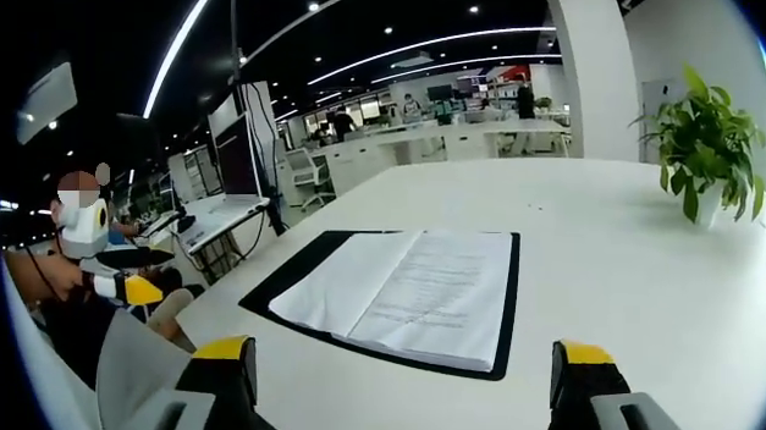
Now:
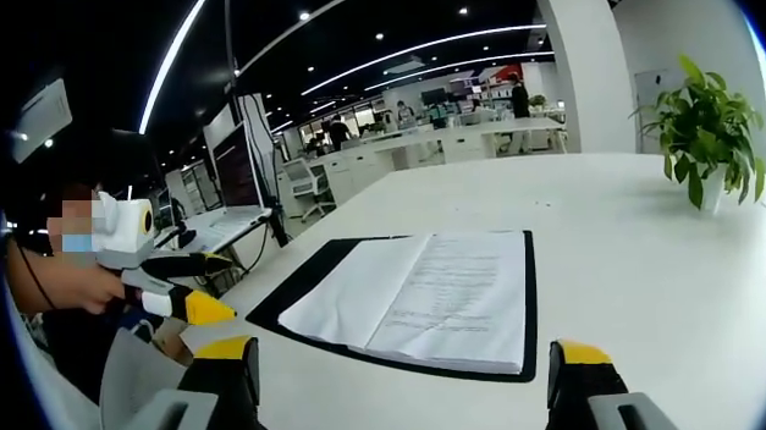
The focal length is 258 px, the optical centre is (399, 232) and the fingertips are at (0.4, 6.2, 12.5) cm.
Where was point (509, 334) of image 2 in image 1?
[484, 333]
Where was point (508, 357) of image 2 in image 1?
[480, 354]
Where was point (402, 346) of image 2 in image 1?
[382, 337]
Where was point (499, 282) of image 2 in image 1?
[480, 282]
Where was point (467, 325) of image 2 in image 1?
[444, 321]
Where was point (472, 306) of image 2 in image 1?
[452, 303]
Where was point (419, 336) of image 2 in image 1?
[398, 329]
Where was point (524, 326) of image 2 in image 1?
[500, 326]
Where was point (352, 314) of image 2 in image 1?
[338, 304]
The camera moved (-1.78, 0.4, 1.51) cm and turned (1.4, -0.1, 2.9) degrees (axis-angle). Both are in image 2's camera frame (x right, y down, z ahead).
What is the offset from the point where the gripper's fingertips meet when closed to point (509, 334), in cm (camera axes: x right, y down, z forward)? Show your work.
In image 1: (484, 333)
Lens distortion: too large to triangulate
Estimated depth: about 24.9 cm
Right of the camera: about 12.1 cm
Down from the camera: about 11.2 cm
From the fingertips = (right, down, depth) - fingertips = (12.1, 11.2, 24.9) - (0.4, 6.2, 12.5) = (11.7, 5.0, 12.4) cm
Is that point where the fingertips would close? no
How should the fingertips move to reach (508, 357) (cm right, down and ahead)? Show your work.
In image 1: (480, 354)
Lens distortion: too large to triangulate
Estimated depth: about 22.2 cm
Right of the camera: about 11.1 cm
Down from the camera: about 12.6 cm
From the fingertips = (right, down, depth) - fingertips = (11.1, 12.6, 22.2) - (0.4, 6.2, 12.5) = (10.7, 6.4, 9.7) cm
Is that point where the fingertips would close? no
